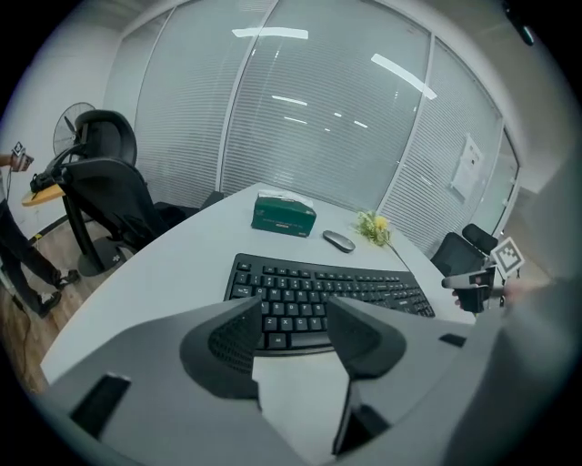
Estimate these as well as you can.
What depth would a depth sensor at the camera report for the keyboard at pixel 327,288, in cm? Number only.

20.3

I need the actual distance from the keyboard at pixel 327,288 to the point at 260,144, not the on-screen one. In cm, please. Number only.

85.4

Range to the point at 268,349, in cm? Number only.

12.3

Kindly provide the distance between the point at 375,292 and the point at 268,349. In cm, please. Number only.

20.4

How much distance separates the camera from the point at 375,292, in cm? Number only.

22.0

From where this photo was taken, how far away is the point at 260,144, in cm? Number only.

73.8

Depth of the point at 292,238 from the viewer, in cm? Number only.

36.8

